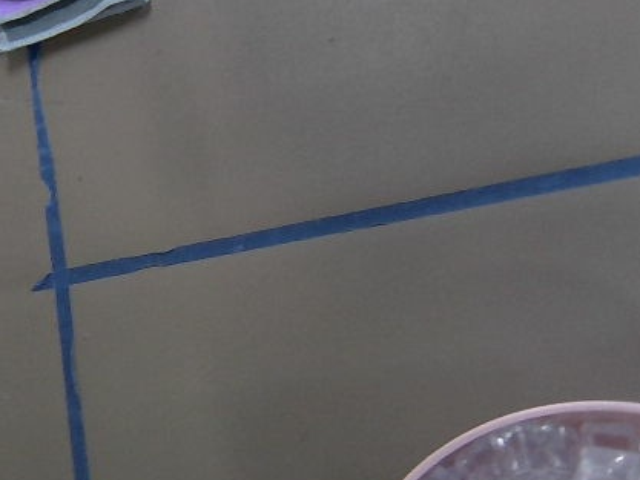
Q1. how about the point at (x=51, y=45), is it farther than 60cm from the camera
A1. No.

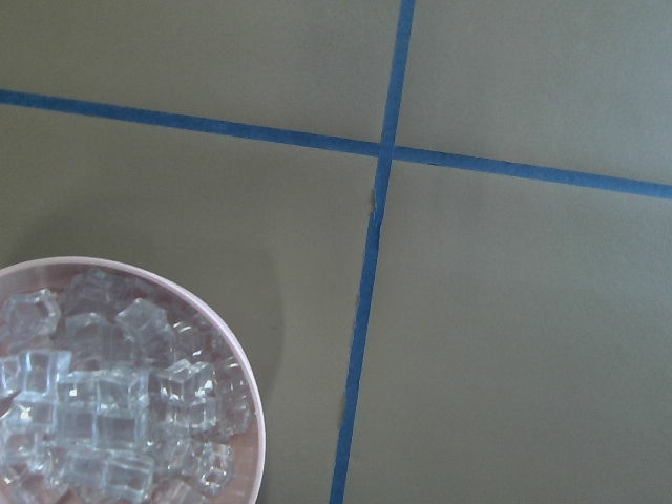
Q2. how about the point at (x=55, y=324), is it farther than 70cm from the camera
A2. No.

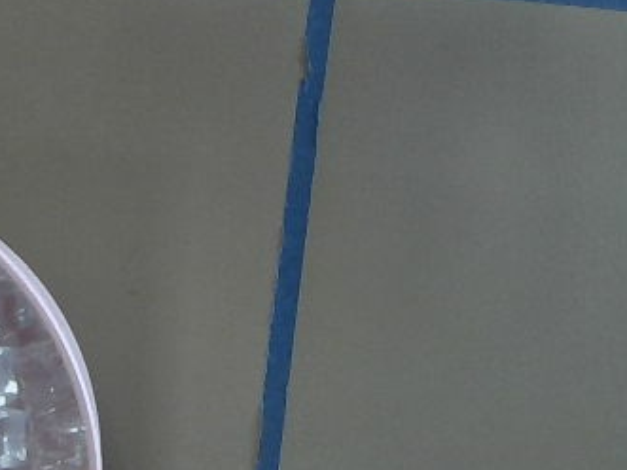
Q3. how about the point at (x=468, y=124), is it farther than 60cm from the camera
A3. No.

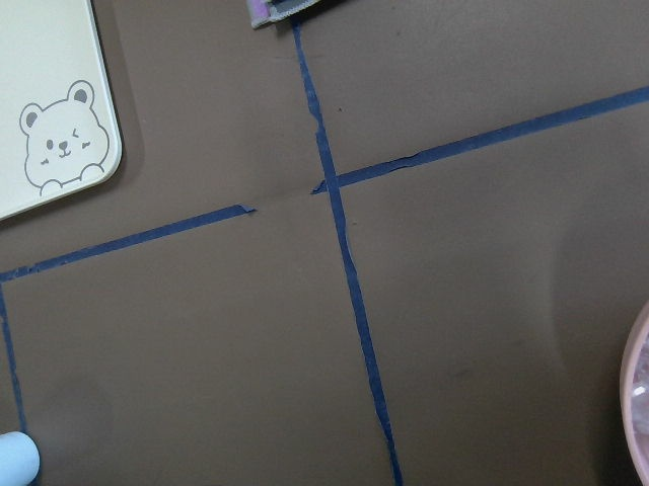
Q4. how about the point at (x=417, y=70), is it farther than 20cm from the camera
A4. Yes.

